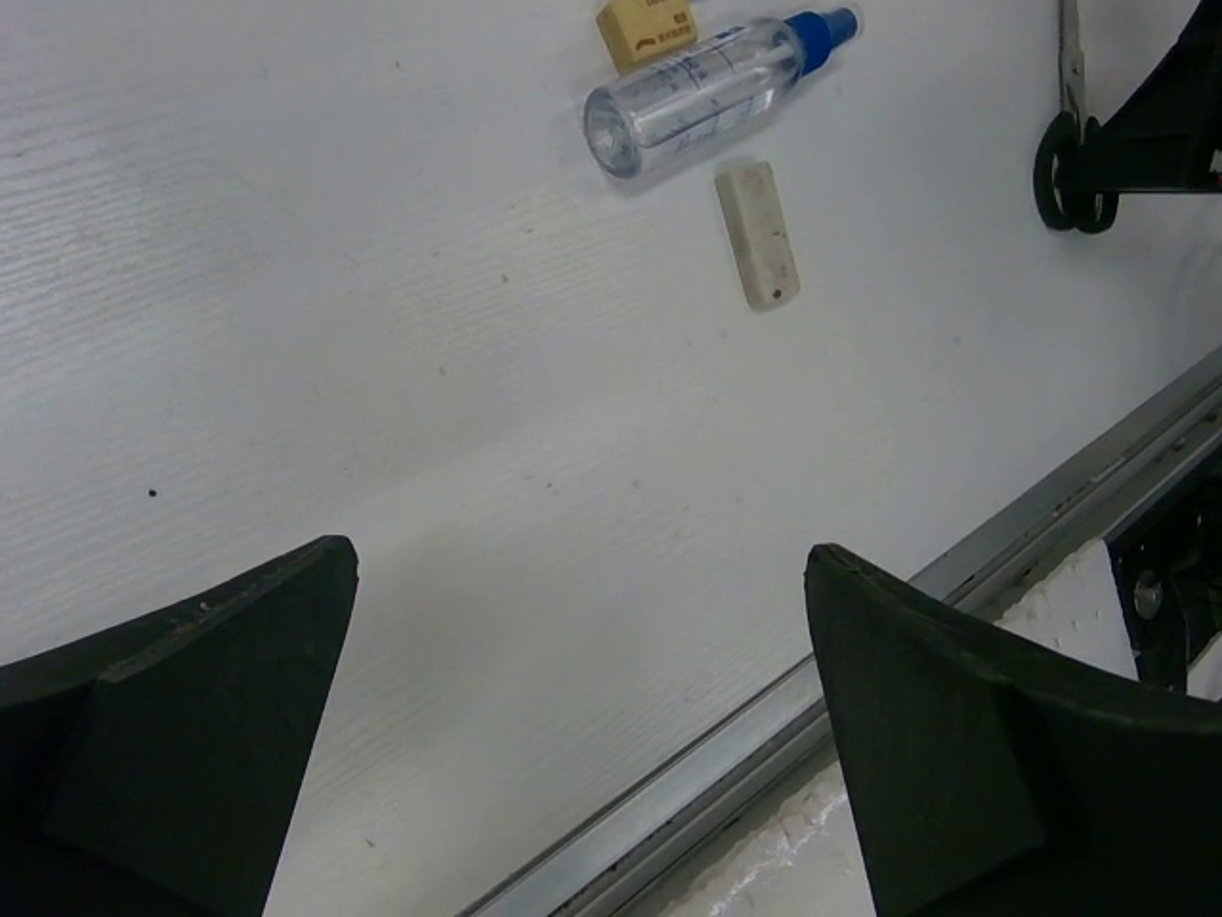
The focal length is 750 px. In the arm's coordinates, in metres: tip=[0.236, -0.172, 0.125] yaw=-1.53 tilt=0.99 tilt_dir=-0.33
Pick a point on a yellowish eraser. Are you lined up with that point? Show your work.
Yellowish eraser: at (642, 29)
Where the gripper would land if it went straight down: (425, 525)
Offset right in the picture ≈ 0.071 m
Offset up in the picture ≈ 0.176 m
Picture right, in the arm's axes = (cos(yaw), sin(yaw)) = (cos(-1.53), sin(-1.53)) = (0.041, -0.999)
Picture up, in the arm's axes = (-sin(yaw), cos(yaw)) = (0.999, 0.041)
Move = offset right × picture right + offset up × picture up = 0.071 × (0.041, -0.999) + 0.176 × (0.999, 0.041) = (0.179, -0.064) m
Target = tip + move = (0.236, -0.172) + (0.179, -0.064) = (0.415, -0.236) m
Length of the move = √(0.179² + (-0.064)²) = 0.190 m
Lined up (within 0.02 m)? 0.190 ≥ 0.02, so no
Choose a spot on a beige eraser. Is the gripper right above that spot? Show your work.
Beige eraser: at (749, 195)
Where the gripper would land if it went straight down: (425, 525)
Offset right in the picture ≈ 0.121 m
Offset up in the picture ≈ 0.126 m
Picture right, in the arm's axes = (cos(yaw), sin(yaw)) = (cos(-1.53), sin(-1.53)) = (0.041, -0.999)
Picture up, in the arm's axes = (-sin(yaw), cos(yaw)) = (0.999, 0.041)
Move = offset right × picture right + offset up × picture up = 0.121 × (0.041, -0.999) + 0.126 × (0.999, 0.041) = (0.131, -0.116) m
Target = tip + move = (0.236, -0.172) + (0.131, -0.116) = (0.367, -0.288) m
Length of the move = √(0.131² + (-0.116)²) = 0.175 m
Lined up (within 0.02 m)? 0.175 ≥ 0.02, so no
